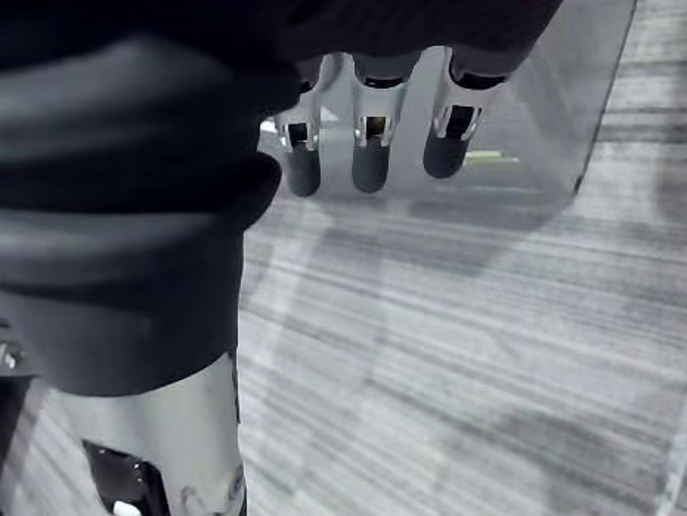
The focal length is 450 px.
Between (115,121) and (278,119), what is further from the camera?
(278,119)

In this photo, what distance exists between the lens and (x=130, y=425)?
68mm

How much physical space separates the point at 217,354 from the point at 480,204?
23.66 inches

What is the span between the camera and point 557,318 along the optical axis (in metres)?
0.547

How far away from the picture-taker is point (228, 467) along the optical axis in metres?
0.087

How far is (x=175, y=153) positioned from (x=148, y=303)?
0.021 metres

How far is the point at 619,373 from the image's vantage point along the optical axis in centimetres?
50.1

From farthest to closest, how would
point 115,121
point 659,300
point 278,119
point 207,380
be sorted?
point 659,300 > point 278,119 > point 207,380 > point 115,121

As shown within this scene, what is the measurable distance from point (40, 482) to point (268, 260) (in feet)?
3.405

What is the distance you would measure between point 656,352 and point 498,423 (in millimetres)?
188

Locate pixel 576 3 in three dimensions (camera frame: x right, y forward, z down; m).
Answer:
(0.230, 0.471, -0.250)

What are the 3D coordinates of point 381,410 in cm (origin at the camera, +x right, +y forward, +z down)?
(5.7, 64.9, 22.6)

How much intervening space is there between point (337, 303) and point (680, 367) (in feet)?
1.461

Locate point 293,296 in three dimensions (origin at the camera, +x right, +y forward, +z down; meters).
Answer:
(-0.091, 0.793, 0.070)

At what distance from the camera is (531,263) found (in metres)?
0.578

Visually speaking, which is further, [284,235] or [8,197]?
[284,235]

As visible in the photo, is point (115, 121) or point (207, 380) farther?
point (207, 380)

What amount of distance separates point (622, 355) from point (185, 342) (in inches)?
21.89

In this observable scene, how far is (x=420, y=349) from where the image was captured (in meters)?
0.636

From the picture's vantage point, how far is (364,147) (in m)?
0.162

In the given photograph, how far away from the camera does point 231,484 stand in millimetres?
87

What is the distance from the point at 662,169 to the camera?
1.715 ft

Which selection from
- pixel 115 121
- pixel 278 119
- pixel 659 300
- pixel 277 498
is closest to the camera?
pixel 115 121
